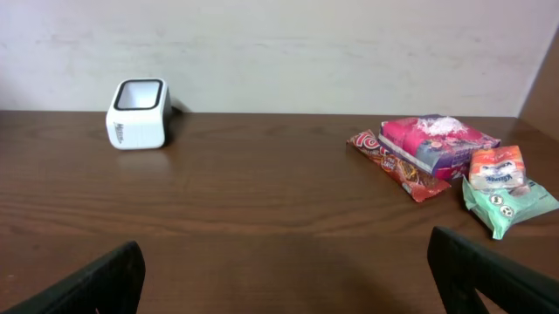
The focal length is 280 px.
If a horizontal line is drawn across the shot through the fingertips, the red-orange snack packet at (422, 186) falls above it.
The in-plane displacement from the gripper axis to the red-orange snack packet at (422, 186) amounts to 19 centimeters right and 12 centimeters down.
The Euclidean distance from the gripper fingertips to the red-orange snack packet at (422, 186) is 34 centimeters.
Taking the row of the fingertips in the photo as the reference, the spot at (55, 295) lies below it.
